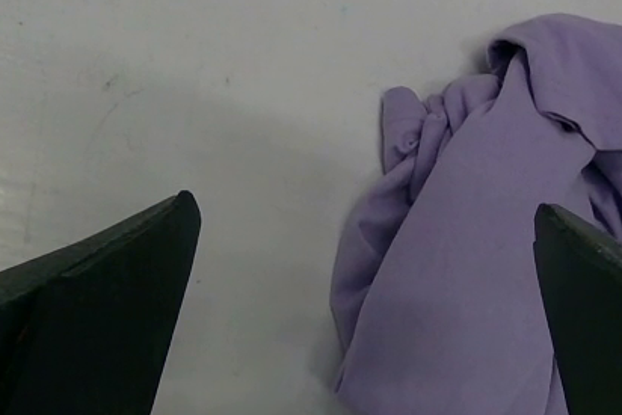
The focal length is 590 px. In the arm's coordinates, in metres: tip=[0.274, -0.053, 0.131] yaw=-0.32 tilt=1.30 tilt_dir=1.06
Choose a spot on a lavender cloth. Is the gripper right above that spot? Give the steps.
Lavender cloth: at (447, 373)
Where the gripper would land: (202, 268)
Gap right in the image ~ 0.090 m
Gap up in the image ~ -0.039 m
Image right, in the arm's axes = (cos(yaw), sin(yaw)) = (cos(-0.32), sin(-0.32)) = (0.949, -0.315)
Image up, in the arm's axes = (-sin(yaw), cos(yaw)) = (0.315, 0.949)
Move = gap right * image right + gap up * image up = 0.090 * (0.949, -0.315) + (-0.039) * (0.315, 0.949) = (0.073, -0.065) m
Goal = tip + move = (0.274, -0.053) + (0.073, -0.065) = (0.347, -0.118) m
Length of the move = sqrt(0.073**2 + (-0.065)**2) = 0.098 m
Lined up (within 0.02 m)? 0.098 >= 0.02, so no
